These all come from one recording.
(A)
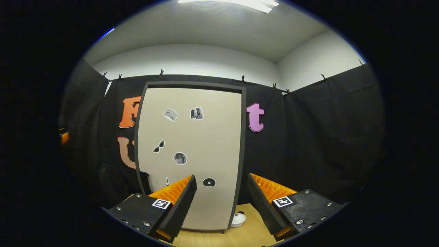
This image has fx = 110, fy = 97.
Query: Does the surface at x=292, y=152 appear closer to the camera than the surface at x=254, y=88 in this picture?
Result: Yes
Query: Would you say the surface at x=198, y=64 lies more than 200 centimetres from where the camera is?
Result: No
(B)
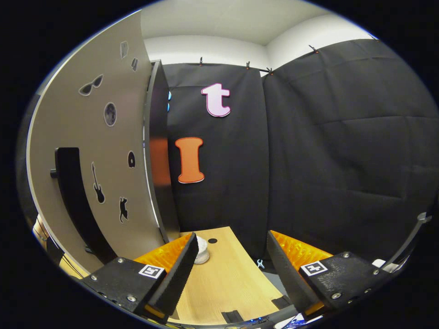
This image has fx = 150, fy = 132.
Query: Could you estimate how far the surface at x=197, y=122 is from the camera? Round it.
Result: 95 centimetres
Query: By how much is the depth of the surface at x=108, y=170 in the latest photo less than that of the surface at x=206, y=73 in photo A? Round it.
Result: 127 centimetres
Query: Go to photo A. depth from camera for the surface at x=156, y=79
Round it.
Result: 102 centimetres
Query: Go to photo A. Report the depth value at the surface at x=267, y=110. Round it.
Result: 112 centimetres
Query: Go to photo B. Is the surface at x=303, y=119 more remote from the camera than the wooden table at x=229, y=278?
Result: Yes
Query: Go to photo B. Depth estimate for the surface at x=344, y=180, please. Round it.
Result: 54 centimetres
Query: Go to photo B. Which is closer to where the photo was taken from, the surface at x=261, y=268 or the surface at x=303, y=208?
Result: The surface at x=303, y=208
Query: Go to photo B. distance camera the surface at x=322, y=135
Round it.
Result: 66 centimetres
